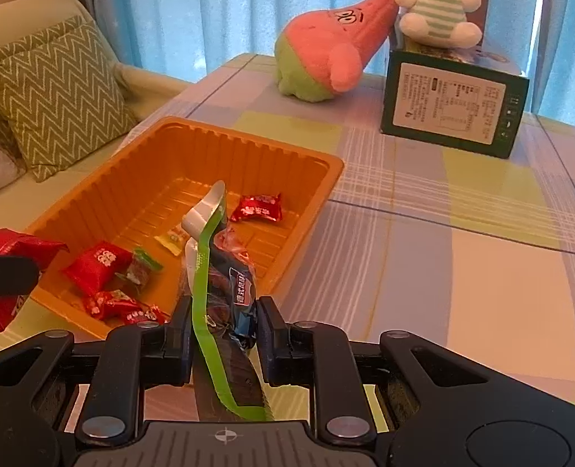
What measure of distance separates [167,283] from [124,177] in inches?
4.87

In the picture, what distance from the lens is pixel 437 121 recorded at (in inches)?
21.70

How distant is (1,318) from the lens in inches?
6.11

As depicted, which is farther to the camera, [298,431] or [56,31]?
[56,31]

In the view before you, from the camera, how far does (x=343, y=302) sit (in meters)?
0.363

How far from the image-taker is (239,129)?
1.871 ft

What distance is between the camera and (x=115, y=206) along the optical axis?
394mm

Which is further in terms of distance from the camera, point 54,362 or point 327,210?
point 327,210

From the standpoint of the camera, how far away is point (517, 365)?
1.031ft

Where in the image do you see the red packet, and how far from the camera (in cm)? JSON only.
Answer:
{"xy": [17, 248], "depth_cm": 16.6}

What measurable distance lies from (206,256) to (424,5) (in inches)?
20.19

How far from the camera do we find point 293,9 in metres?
0.896

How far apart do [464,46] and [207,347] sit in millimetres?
548

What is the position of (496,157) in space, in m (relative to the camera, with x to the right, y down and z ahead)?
(0.314, -0.106, 0.559)

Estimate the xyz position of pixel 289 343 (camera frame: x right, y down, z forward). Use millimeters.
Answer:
(1, 28, 103)

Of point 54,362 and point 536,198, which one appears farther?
point 536,198

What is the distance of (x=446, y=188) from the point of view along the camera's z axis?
493mm

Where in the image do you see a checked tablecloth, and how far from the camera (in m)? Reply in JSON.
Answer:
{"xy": [478, 268], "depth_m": 0.399}
